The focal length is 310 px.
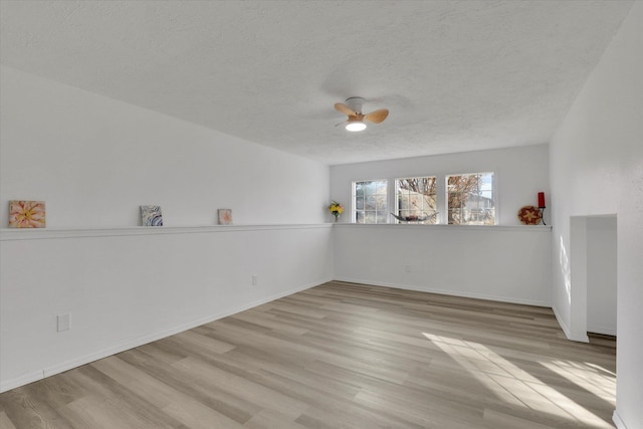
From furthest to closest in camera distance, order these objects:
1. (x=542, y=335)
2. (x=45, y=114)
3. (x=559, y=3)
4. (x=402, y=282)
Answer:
(x=402, y=282)
(x=542, y=335)
(x=45, y=114)
(x=559, y=3)

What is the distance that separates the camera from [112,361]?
2697 millimetres

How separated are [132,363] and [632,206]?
3707mm

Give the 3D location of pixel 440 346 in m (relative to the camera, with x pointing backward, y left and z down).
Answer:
(-3.00, -1.17, 1.29)

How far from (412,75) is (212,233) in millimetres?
2864

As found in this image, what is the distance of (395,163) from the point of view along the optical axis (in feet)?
19.1

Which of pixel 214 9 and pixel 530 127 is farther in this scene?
pixel 530 127

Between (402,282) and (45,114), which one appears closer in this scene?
(45,114)

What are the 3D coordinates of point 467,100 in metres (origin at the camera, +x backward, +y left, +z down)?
(-2.98, -1.42, -1.10)

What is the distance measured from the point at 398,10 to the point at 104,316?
3.37 metres

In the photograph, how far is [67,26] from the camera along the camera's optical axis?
1863 millimetres

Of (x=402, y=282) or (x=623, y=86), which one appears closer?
(x=623, y=86)

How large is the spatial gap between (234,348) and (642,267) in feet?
9.90

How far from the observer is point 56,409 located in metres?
2.02

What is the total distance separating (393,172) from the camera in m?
5.85

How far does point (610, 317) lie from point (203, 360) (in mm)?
4205

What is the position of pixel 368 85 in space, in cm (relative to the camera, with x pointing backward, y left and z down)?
(-265, -41, -112)

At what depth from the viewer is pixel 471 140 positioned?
14.5 feet

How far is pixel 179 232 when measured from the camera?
3.47 m

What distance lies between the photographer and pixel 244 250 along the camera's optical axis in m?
4.30

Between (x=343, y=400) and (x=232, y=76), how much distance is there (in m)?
2.59

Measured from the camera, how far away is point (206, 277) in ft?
12.4

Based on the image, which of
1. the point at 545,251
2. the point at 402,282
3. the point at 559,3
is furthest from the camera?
the point at 402,282
